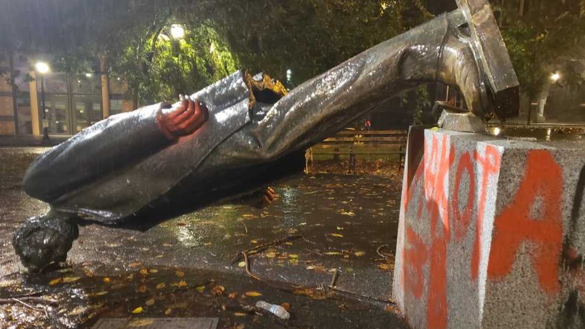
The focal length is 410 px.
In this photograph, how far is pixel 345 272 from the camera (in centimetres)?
489

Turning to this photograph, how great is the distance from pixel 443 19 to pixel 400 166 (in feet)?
34.4

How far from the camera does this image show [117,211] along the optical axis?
4.15m

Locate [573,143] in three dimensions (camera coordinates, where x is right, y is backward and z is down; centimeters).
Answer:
(153, -223, -11)

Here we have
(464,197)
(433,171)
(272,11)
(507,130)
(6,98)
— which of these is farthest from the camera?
(6,98)

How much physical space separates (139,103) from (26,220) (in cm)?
1185

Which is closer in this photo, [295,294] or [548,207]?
[548,207]

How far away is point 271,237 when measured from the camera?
632 centimetres

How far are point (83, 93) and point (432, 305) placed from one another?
3032 cm

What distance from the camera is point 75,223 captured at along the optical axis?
4605 mm

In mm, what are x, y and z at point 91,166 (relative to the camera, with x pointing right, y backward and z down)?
(-1948, -3967, 15)

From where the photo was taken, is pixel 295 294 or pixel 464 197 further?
pixel 295 294

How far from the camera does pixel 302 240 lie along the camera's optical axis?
20.1ft

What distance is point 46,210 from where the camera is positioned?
8.04m

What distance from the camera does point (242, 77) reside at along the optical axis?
146 inches

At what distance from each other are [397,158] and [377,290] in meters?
10.5

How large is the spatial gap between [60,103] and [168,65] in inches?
761

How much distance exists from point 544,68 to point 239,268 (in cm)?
2002

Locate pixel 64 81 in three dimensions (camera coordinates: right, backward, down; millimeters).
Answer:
(-15655, -28141, -5683)

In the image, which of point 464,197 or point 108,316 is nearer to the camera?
point 464,197

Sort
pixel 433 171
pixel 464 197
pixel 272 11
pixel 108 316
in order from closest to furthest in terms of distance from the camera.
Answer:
1. pixel 464 197
2. pixel 433 171
3. pixel 108 316
4. pixel 272 11

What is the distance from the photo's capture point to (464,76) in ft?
8.53

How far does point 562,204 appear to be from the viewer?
6.75 ft
